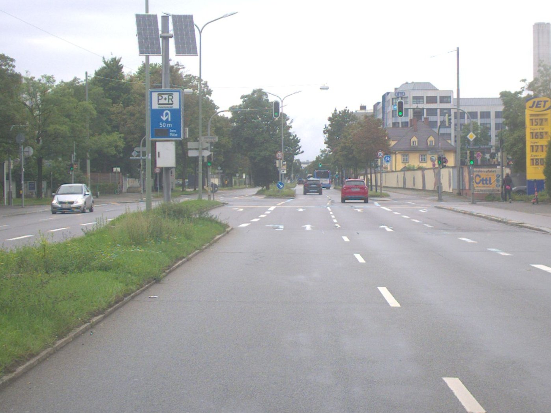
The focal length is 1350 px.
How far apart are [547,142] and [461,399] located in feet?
227

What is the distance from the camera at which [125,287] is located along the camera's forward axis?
15.8 meters

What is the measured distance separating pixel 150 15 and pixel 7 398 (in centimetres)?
3163

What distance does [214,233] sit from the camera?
32.6 m

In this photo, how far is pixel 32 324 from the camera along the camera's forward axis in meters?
11.8

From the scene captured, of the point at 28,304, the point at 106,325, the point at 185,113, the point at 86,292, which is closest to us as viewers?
the point at 28,304

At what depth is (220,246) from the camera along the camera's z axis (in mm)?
30439

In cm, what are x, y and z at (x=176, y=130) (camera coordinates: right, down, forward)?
(-292, -224, 3995)

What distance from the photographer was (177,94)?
39.9 metres

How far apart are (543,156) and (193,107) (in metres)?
41.1

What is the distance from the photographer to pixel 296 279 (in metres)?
21.1

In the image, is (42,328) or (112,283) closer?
(42,328)

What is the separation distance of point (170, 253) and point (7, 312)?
35.7 ft

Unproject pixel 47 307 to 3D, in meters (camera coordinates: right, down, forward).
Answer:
(-2.08, 0.91, 12.37)

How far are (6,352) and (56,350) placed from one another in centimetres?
125

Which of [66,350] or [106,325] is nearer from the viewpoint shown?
[66,350]

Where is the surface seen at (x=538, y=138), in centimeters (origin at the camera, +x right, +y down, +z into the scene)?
(1503, -387, 7708)

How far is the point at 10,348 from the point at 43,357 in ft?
1.78

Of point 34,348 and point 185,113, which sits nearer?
point 34,348

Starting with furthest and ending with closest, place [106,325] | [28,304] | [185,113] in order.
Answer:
1. [185,113]
2. [106,325]
3. [28,304]

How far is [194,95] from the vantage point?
3966 centimetres

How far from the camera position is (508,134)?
261 ft

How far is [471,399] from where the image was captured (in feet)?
31.2
